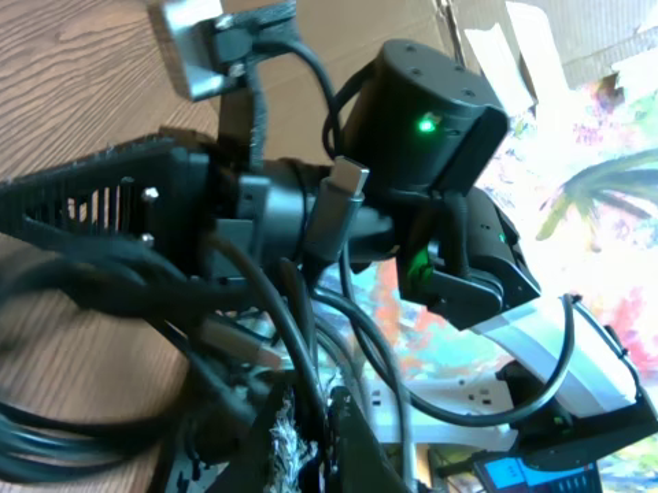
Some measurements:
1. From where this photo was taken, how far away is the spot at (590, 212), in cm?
96.7
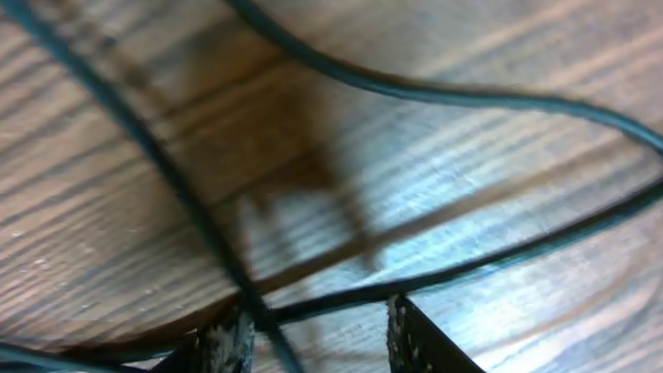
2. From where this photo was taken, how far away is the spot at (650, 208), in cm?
10.7
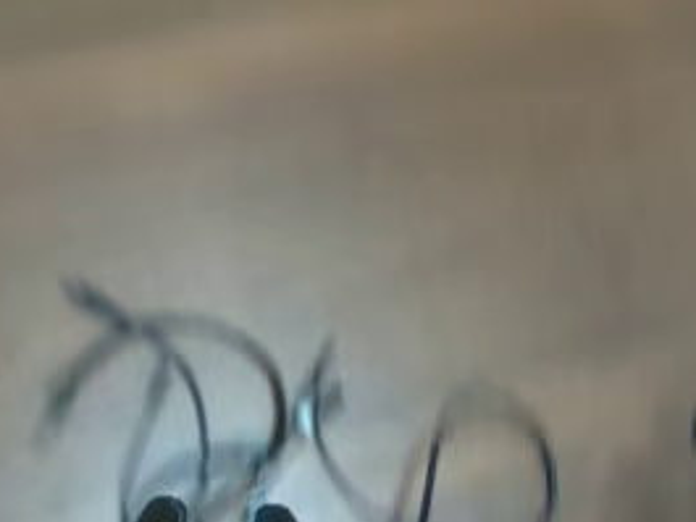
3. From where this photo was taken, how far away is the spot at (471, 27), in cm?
77.3
